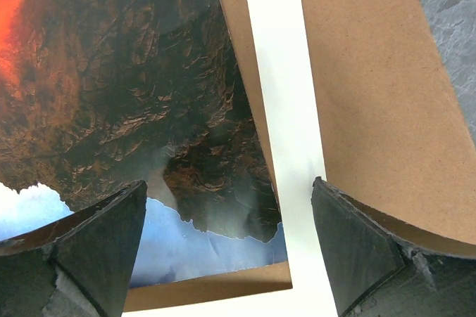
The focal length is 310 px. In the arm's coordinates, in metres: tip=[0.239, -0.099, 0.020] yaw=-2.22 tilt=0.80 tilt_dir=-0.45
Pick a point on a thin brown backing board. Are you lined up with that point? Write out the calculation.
Thin brown backing board: at (401, 160)
Where the gripper would land, going straight down: (234, 181)
Offset right in the picture ≈ 0.083 m
Offset up in the picture ≈ 0.013 m
Picture right, in the arm's axes = (cos(yaw), sin(yaw)) = (cos(-2.22), sin(-2.22)) = (-0.605, -0.797)
Picture up, in the arm's axes = (-sin(yaw), cos(yaw)) = (0.797, -0.605)
Move = offset right × picture right + offset up × picture up = 0.083 × (-0.605, -0.797) + 0.013 × (0.797, -0.605) = (-0.040, -0.074) m
Goal = tip + move = (0.239, -0.099) + (-0.040, -0.074) = (0.199, -0.173) m
Distance to move = √((-0.040)² + (-0.074)²) = 0.084 m
Lined up (within 0.02 m)? 0.084 ≥ 0.02, so no
